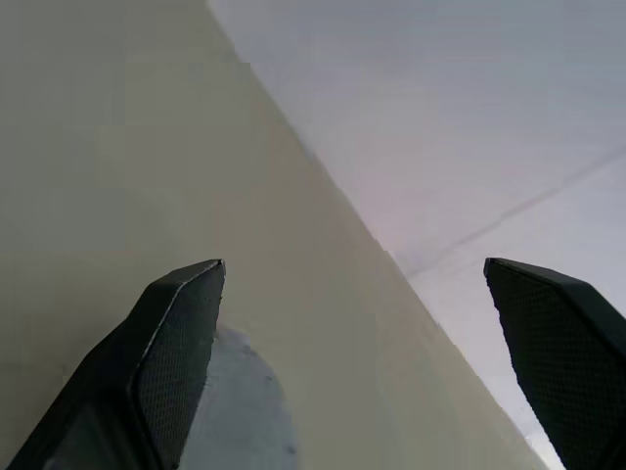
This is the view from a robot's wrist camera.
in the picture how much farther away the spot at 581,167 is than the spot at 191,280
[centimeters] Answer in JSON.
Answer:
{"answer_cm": 41.8}
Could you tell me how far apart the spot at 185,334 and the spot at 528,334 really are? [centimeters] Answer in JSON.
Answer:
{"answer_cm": 7.1}
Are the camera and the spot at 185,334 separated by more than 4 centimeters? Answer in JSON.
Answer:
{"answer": true}
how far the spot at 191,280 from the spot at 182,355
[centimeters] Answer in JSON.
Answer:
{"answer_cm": 1.5}
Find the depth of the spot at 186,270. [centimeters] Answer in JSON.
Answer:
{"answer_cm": 8.7}
